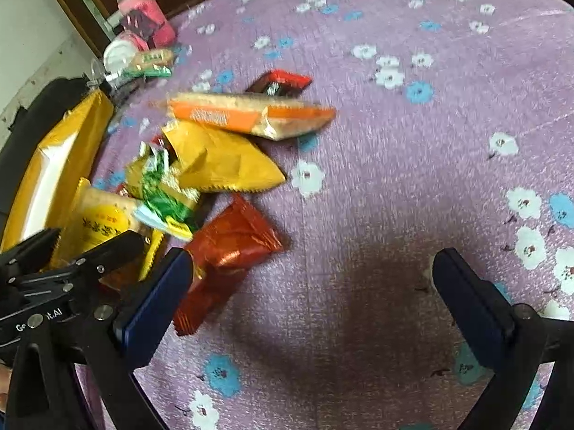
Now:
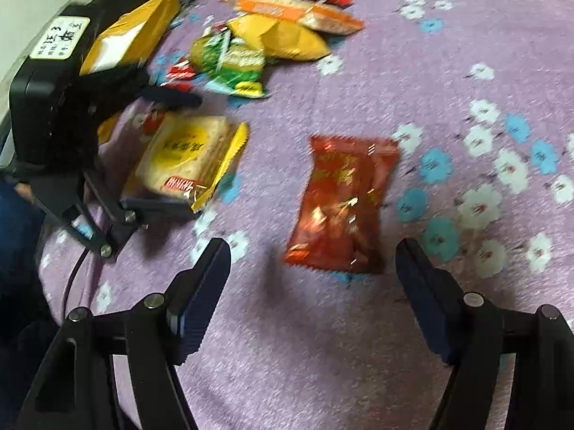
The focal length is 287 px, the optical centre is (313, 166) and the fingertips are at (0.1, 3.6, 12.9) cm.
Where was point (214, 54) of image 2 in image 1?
[154, 183]
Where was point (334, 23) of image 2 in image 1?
[300, 123]
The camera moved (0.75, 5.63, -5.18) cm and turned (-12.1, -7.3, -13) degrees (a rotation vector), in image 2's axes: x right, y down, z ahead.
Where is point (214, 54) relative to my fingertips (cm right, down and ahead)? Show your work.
Same point in image 1: (154, 183)
Lens distortion: too large to triangulate
Depth ≈ 24.9 cm
Right of the camera ≈ -9.5 cm
Down from the camera ≈ -10.7 cm
From the fingertips = (right, down, depth) − fingertips = (-9.5, -10.7, 24.9) − (0.1, 3.6, 12.9) = (-9.6, -14.3, 12.0) cm
If I closed now, would that point be between the fingertips? no
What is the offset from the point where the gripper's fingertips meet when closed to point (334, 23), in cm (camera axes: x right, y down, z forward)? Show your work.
Same point in image 1: (300, 123)
Lens distortion: too large to triangulate
Depth ≈ 21.1 cm
Right of the camera ≈ 1.7 cm
Down from the camera ≈ -11.6 cm
From the fingertips = (right, down, depth) − fingertips = (1.7, -11.6, 21.1) − (0.1, 3.6, 12.9) = (1.6, -15.2, 8.2) cm
If I closed now, would that point be between the fingertips? no
